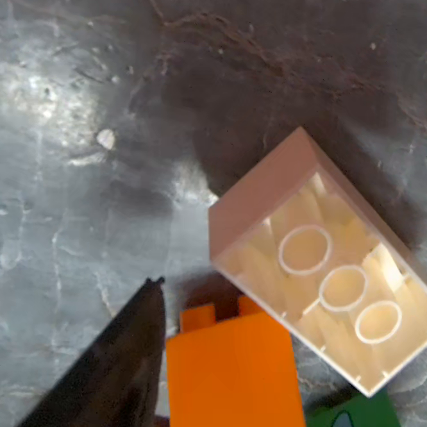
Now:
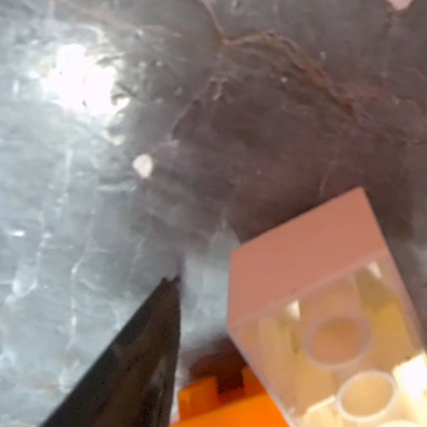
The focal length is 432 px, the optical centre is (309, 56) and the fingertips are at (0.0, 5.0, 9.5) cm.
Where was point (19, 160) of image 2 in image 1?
out of view
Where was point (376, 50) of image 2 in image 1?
[295, 18]
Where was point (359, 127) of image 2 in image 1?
[290, 85]
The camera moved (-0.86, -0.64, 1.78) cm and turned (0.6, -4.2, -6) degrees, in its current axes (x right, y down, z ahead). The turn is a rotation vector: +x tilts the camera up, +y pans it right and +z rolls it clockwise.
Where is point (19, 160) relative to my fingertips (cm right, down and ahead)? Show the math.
Match in image 1: out of view, so can't triangulate
Depth by eye: about 8.7 cm
Right of the camera = (x - centre x) * depth / focal length = (19 - 309) * 8.7 / 432 = -5.8 cm
Down from the camera = (y - centre y) * depth / focal length = (160 - 56) * 8.7 / 432 = 2.1 cm
Offset = (right, down, depth) - fingertips = (-5.8, 2.1, 8.7) - (0.0, 5.0, 9.5) = (-5.8, -2.9, -0.8) cm
Between the fingers? no
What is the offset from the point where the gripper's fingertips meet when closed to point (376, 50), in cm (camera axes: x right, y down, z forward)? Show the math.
Match in image 1: (295, 18)
Lens distortion: small
Corrected for the turn = (295, 18) rotated by (-0.6, 4.2, 6) degrees = (330, 23)
Disparity in x = 330 - 376 = -46 px
Pixels from centre = 330 - 309 = 21 px
Depth = (focal length * move right - pixels from centre * move ahead) / disparity = (432 * (-0.86) - 21 * 1.78) / (-46) = (-371.52 - 37.38) / (-46) = -408.9 / (-46) = 8.9 cm
Right of the camera = (x - centre x) * depth / focal length = (376 - 309) * 8.9 / 432 = 1.4 cm
Down from the camera = (y - centre y) * depth / focal length = (50 - 56) * 8.9 / 432 = -0.1 cm
Offset = (right, down, depth) - fingertips = (1.4, -0.1, 8.9) - (0.0, 5.0, 9.5) = (1.4, -5.1, -0.6) cm
Between the fingers? no
